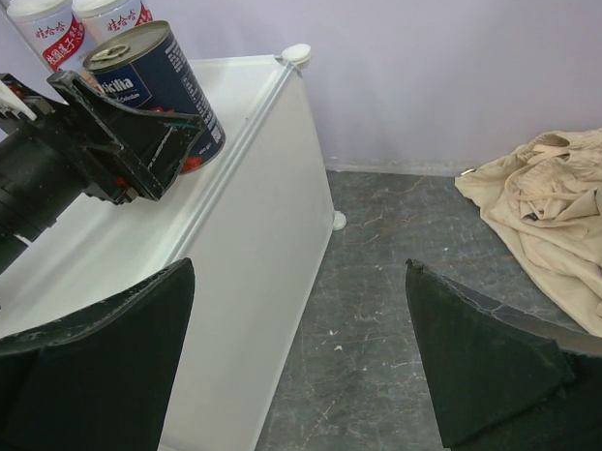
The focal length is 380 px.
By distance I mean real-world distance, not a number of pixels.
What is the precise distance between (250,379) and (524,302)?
14.92 inches

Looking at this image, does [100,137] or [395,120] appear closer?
[100,137]

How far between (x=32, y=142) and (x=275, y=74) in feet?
0.842

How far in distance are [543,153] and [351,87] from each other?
0.306 metres

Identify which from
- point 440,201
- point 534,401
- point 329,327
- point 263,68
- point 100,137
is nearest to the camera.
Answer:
point 534,401

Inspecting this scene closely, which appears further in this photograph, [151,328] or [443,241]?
[443,241]

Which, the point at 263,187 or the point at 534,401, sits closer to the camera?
the point at 534,401

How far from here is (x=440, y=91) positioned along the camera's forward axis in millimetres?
572

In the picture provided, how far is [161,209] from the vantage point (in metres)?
0.323

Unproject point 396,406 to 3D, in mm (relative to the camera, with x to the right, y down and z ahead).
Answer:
(118, 225, 464)

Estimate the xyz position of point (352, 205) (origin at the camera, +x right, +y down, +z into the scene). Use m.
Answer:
(0.094, -0.036, 0.687)

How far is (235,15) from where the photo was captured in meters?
0.579

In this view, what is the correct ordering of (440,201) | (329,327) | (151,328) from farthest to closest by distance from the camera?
(440,201), (329,327), (151,328)

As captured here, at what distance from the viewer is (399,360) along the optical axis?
1.635 ft

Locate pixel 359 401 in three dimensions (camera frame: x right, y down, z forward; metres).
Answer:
(0.075, 0.224, 0.477)

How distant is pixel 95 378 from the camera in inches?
3.07

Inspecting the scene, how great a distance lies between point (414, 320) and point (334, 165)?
63.2cm

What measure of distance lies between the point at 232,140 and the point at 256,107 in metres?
0.052

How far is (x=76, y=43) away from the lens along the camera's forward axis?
0.413m

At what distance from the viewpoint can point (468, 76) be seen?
0.543 meters

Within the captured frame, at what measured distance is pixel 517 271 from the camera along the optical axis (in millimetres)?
540

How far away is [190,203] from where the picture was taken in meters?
0.316

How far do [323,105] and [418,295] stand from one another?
571mm
